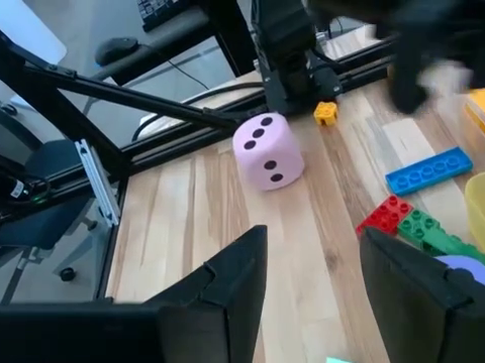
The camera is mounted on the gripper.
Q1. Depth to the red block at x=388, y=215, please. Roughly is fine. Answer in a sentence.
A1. The image puts the red block at x=388, y=215 at a depth of 37 centimetres.

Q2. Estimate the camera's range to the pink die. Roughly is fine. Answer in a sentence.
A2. The pink die is at a depth of 42 centimetres.

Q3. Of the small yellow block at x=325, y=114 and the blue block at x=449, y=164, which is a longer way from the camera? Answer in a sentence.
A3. Checking the small yellow block at x=325, y=114 against the blue block at x=449, y=164, the farther from the camera turns out to be the small yellow block.

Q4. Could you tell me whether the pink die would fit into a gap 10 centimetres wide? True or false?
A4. true

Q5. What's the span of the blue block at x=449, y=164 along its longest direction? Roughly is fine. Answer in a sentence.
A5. The longest visible dimension of the blue block at x=449, y=164 is 10 centimetres.

